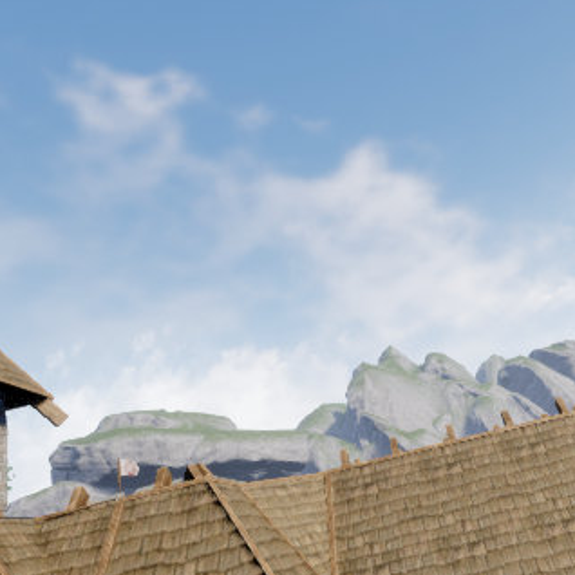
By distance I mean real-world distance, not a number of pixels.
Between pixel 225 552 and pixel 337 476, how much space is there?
4041 mm

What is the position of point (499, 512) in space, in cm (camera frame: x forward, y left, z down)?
(1032, -414, 442)

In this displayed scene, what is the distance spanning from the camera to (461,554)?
9.90 metres

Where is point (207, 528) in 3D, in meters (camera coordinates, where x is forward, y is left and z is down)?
(9.33, 1.17, 3.88)

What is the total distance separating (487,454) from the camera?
11.5 m

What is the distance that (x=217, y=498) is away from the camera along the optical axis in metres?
9.71

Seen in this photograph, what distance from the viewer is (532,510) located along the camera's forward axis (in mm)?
10083

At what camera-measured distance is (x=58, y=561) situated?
9.74 m

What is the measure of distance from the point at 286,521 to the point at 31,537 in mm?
4217

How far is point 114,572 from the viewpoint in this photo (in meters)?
9.20

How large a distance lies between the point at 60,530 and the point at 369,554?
533cm

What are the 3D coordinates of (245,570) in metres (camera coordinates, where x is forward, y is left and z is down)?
(8.46, 0.54, 4.19)

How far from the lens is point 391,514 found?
1113 cm

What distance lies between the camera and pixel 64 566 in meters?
9.59

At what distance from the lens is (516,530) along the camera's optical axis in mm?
9892

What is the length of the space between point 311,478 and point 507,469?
4168mm
